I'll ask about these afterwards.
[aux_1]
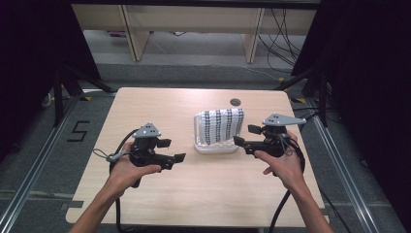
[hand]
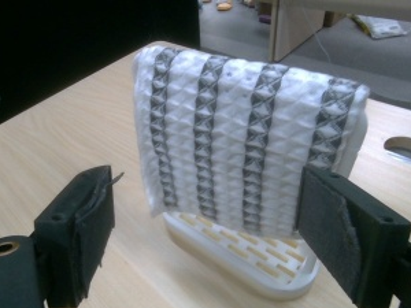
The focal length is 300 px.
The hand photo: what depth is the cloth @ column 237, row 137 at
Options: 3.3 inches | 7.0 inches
7.0 inches
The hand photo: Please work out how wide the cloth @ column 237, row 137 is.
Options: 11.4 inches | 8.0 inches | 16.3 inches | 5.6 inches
5.6 inches
